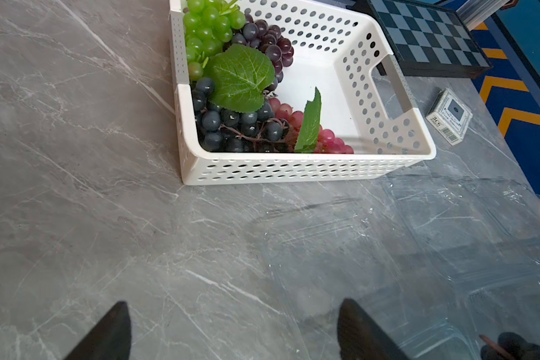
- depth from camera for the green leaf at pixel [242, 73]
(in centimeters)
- approx. 29.6 centimeters
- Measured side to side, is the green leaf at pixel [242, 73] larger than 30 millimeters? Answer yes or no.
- yes
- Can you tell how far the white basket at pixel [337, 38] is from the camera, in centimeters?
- approx. 43.4 centimeters
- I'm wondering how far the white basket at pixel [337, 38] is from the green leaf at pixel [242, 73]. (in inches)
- approx. 8.5 inches
